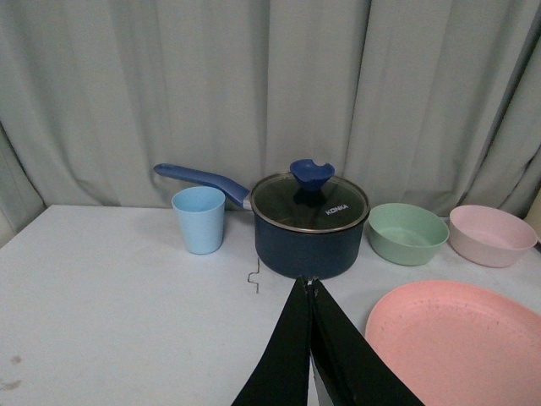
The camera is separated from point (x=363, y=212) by 46.4cm.
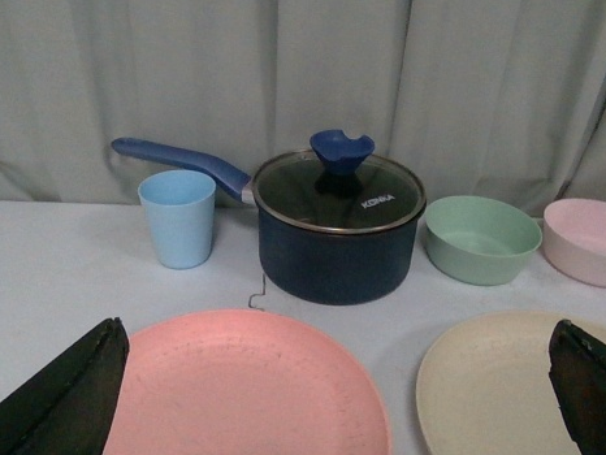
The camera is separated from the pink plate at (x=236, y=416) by 38.7cm.
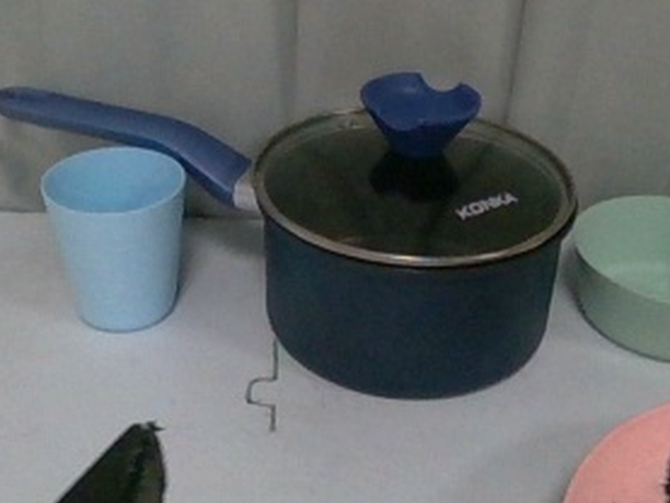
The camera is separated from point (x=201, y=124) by 58.9cm.
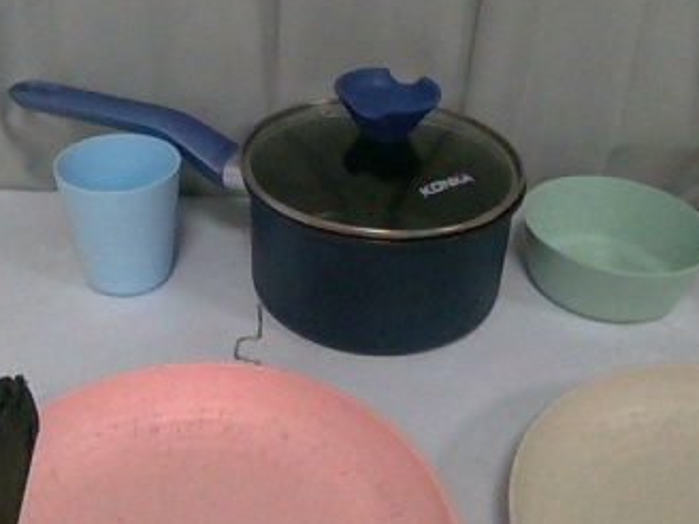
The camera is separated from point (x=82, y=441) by 42.0cm.
